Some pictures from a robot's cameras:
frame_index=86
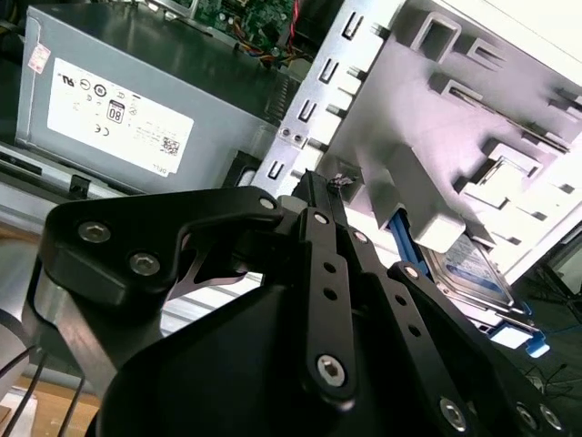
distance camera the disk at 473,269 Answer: 321 mm
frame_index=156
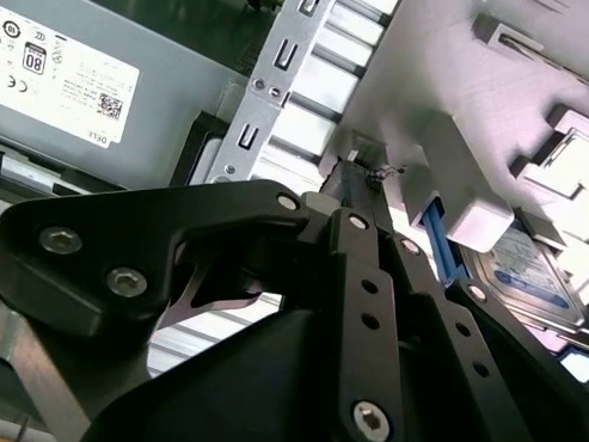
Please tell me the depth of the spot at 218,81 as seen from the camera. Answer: 201 mm
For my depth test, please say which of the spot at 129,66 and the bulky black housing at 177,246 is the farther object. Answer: the spot at 129,66
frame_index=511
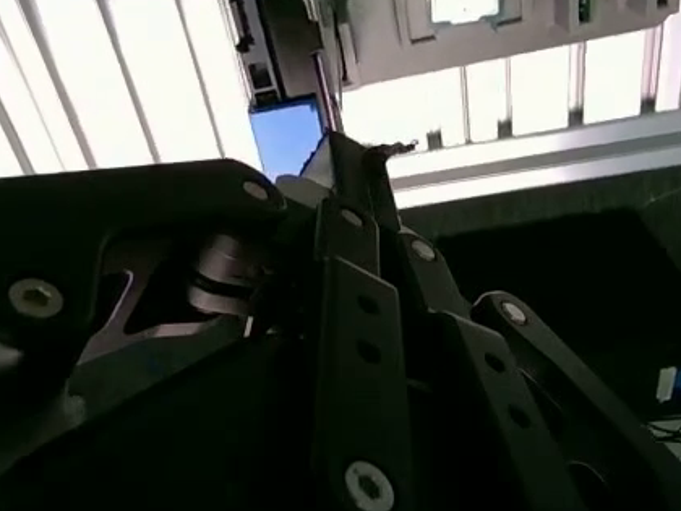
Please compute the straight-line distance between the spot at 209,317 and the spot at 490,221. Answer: 1287 mm
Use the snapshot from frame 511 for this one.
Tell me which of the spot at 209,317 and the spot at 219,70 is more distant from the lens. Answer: the spot at 219,70
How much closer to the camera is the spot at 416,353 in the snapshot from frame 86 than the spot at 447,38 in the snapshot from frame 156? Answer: 250 mm
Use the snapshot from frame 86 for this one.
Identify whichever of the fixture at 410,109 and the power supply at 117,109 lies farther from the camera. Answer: the fixture
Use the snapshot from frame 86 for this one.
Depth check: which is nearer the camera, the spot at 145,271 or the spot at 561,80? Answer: the spot at 145,271
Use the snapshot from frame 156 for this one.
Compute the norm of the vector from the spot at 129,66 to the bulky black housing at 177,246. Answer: 142 mm
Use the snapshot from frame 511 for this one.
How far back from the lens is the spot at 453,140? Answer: 370 mm
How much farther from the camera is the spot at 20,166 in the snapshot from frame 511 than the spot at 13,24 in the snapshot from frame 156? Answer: 173 mm
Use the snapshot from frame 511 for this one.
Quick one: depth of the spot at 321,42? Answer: 180 mm
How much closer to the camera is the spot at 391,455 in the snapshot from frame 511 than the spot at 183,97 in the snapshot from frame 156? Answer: 135 mm
